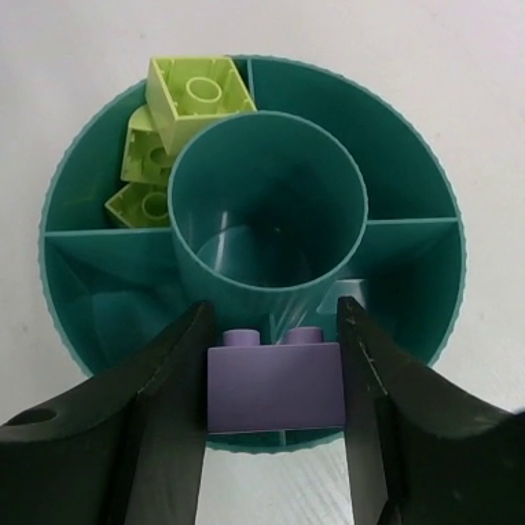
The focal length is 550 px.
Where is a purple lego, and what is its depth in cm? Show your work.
Pixel: (271, 386)
Opposite edges: (273, 345), (276, 430)
Size in the image = √((276 - 273)² + (430 - 345)²) = 85 px
Actual size ≈ 1.9 cm
Distance = focal length × actual size / size in the image = 550 × 1.9 / 85 = 12.3 cm
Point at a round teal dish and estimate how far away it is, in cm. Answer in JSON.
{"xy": [112, 278], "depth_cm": 21.6}
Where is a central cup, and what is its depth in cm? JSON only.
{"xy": [268, 195], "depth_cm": 22.2}
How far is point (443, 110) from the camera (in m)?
0.339
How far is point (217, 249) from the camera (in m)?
0.246
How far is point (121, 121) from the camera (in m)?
0.207
